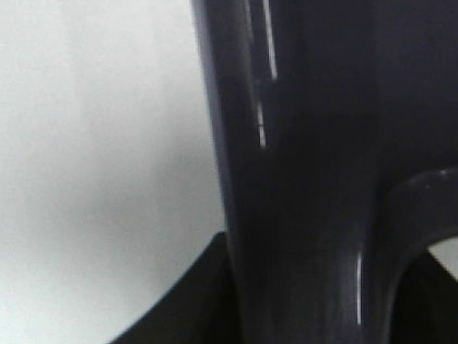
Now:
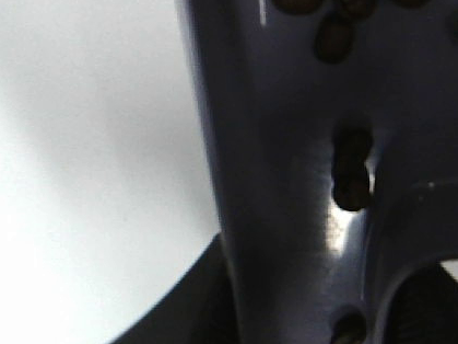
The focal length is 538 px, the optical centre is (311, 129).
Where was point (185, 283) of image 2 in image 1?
on the gripper
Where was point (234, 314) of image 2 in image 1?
on the gripper
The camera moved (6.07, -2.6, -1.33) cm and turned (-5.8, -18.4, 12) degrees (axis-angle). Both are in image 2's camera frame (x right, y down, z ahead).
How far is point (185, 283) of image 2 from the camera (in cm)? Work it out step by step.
In image 1: it moves with the camera, so can't triangulate
Depth ~ 9.4 cm
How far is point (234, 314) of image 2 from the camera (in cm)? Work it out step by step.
In image 1: it moves with the camera, so can't triangulate
Depth ~ 10.6 cm
